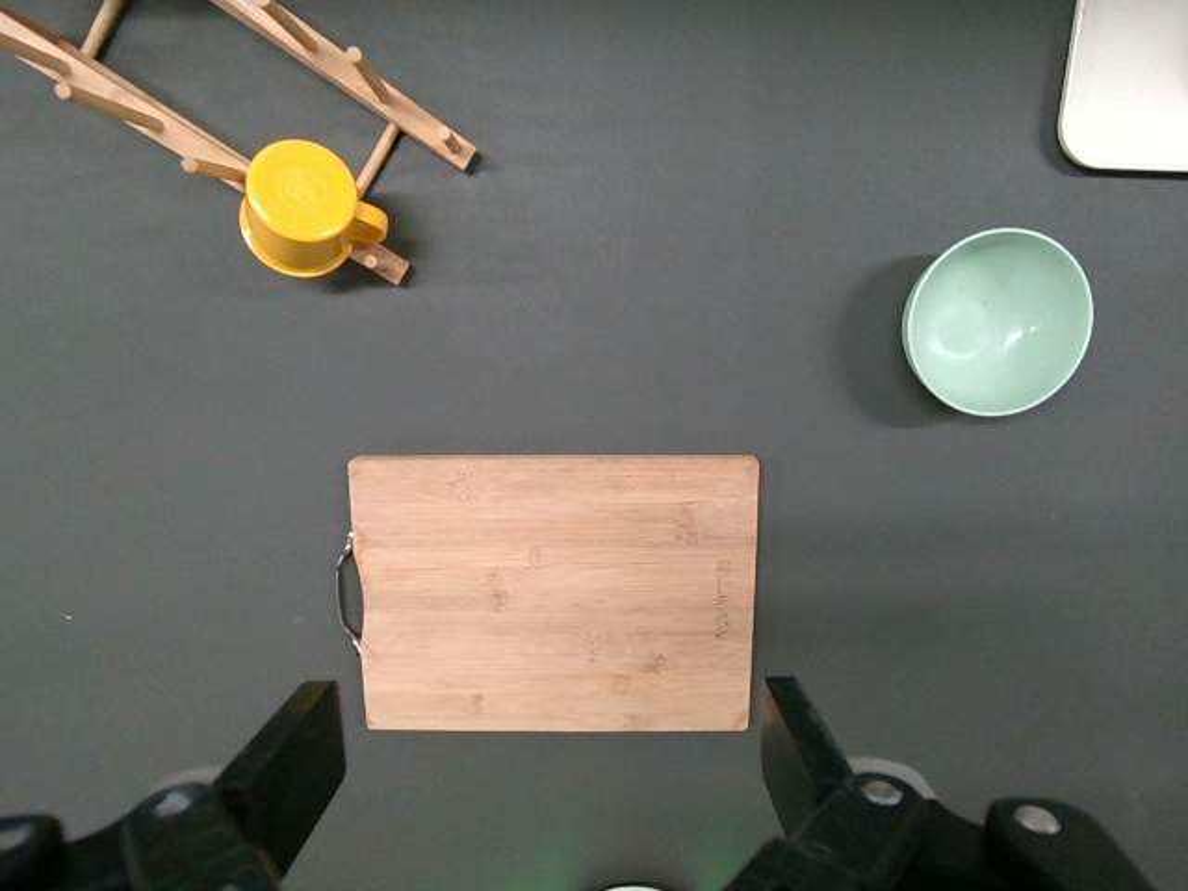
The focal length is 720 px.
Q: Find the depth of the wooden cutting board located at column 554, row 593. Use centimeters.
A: 60.0 centimeters.
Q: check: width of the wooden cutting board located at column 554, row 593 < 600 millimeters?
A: Yep.
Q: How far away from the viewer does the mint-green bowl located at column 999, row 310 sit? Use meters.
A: 0.558 meters.
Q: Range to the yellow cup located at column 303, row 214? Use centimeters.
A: 45.8 centimeters.
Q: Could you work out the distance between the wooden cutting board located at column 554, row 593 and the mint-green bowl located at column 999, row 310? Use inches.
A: 16.5 inches.
